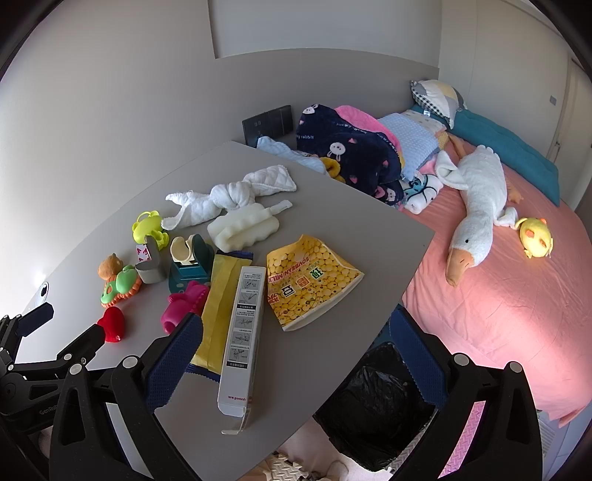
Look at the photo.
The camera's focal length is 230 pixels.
The distance separating the cluttered desk at pixel (333, 229) and the black-lined bin at pixel (374, 400) is roughly 31 inches.
From the lens, the cluttered desk at pixel (333, 229) is about 12 inches away.
Along the camera's viewing axis, the yellow wrapper at pixel (218, 307) is 8 inches out.
The estimated depth of the spot at (239, 438) from the camera is 6 inches.
In this image, the depth of the black-lined bin at pixel (374, 400) is roughly 28 inches.
The camera sees the yellow snack bag at pixel (307, 281) at a depth of 9 inches.
The long white carton at pixel (242, 333) lies at roughly 7 inches from the camera.
